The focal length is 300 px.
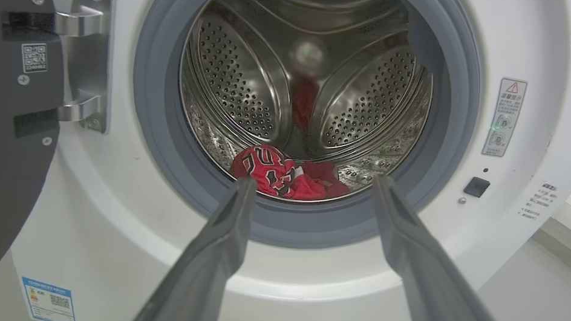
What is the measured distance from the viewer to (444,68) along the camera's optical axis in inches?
10.79

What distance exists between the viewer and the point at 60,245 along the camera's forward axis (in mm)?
394

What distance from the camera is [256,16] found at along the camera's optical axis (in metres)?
0.618

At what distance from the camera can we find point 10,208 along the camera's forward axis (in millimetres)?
269

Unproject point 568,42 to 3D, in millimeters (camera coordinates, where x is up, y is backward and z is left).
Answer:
(103, -225, -241)

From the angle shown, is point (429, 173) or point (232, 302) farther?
point (232, 302)

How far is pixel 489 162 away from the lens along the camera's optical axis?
30.7 cm

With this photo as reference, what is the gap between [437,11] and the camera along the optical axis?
23.8 cm

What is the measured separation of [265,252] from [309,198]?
0.364 ft

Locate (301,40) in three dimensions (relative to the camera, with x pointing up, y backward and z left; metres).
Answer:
(0.251, -0.631, -0.034)

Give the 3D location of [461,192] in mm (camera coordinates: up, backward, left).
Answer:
(-38, -330, -207)

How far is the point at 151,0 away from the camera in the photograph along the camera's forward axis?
26.7 centimetres

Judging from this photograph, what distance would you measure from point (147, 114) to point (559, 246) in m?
1.763

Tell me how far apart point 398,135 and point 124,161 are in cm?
55.2

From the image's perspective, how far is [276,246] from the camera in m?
0.397

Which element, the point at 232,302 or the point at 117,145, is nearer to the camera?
the point at 117,145

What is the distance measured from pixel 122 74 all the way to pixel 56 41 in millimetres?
63

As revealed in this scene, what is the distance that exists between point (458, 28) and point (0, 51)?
344 millimetres

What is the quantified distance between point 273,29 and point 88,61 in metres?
0.408

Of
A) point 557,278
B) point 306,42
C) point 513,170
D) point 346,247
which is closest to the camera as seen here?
point 513,170

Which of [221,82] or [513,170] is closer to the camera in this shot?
[513,170]

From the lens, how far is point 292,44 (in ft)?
2.089

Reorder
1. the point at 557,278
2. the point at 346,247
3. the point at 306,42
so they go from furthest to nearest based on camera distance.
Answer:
the point at 557,278
the point at 306,42
the point at 346,247
